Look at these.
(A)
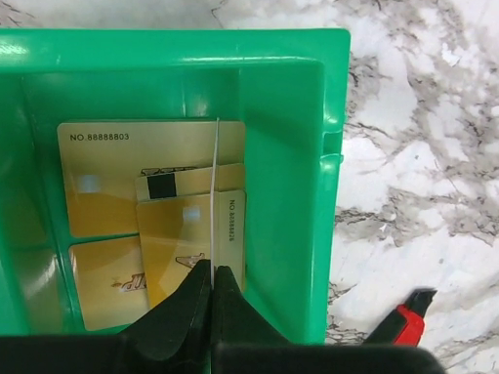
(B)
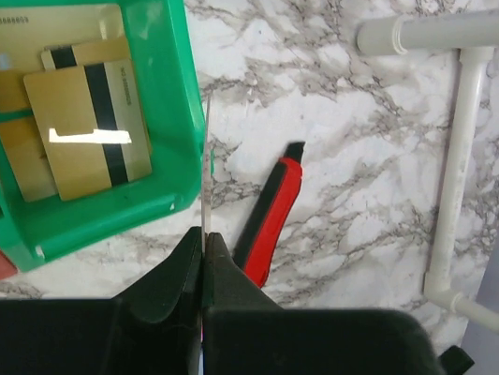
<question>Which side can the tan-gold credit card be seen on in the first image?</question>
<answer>Left</answer>
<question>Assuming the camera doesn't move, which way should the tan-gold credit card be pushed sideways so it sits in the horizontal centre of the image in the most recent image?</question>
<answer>Right</answer>
